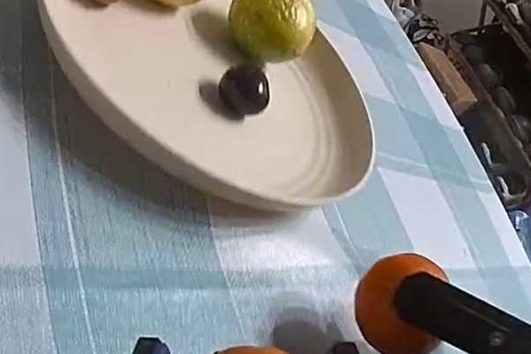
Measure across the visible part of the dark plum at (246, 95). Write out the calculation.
Physical size ≈ 2.6 cm
Edge pixels: (232, 66), (256, 115)
Apparent size = √((256 - 232)² + (115 - 66)²) = 55 px
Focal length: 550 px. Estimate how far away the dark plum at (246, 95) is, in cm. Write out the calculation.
Depth = focal length · physical size / apparent size = 550 · 2.6 / 55 = 26.0 cm
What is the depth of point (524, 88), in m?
1.692
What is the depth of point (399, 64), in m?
0.494
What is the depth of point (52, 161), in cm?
19.1
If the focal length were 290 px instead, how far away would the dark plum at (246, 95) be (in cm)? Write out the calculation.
Depth = focal length · physical size / apparent size = 290 · 2.6 / 55 = 13.7 cm
